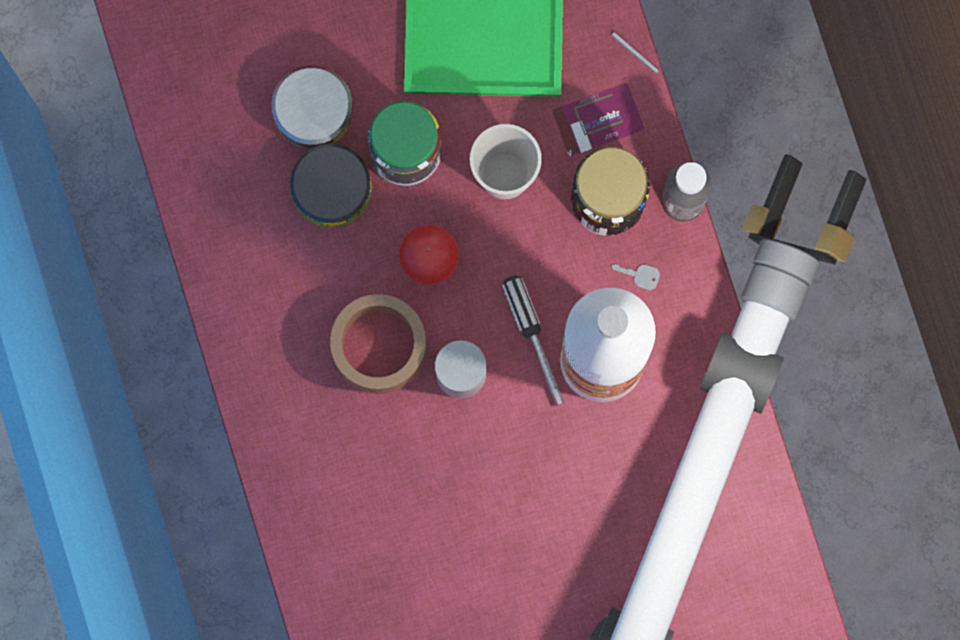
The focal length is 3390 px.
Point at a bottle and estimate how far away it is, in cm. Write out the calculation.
Location: (606, 344)
Edge pixels: (564, 334), (648, 355)
Apparent size = √((648 - 564)² + (355 - 334)²) = 87 px
True size ≈ 8.6 cm
Distance = focal length · true size / apparent size = 3390 · 8.6 / 87 = 335.1 cm
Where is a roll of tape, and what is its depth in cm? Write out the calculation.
Location: (370, 307)
Edge pixels: (378, 294), (378, 393)
Apparent size = 393 - 294 = 99 px
True size ≈ 10.4 cm
Distance = focal length · true size / apparent size = 3390 · 10.4 / 99 = 356.1 cm
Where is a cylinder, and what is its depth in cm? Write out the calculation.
Location: (460, 369)
Edge pixels: (460, 341), (460, 397)
Apparent size = 397 - 341 = 56 px
True size ≈ 5.8 cm
Distance = focal length · true size / apparent size = 3390 · 5.8 / 56 = 351.1 cm
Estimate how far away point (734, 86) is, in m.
4.51
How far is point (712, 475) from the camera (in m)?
3.39
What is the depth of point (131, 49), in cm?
362.5
